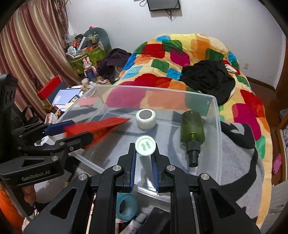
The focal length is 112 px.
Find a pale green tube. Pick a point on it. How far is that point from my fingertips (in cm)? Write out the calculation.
Where the fingertips would meet: at (142, 150), depth: about 12.9 cm
Pale green tube: at (145, 145), depth: about 10.1 cm
Ahead = object depth - fingertip depth = 10.1 - 12.9 = -2.8 cm
Right of the fingertips: about 0.2 cm
Down from the fingertips: about -1.2 cm
Total distance = sqrt(ahead^2 + right^2 + down^2) = sqrt((-2.8)^2 + 0.2^2 + (-1.2)^2) = 3.1 cm
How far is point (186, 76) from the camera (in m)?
0.499
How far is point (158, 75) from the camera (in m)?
0.537
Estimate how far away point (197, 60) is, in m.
0.590
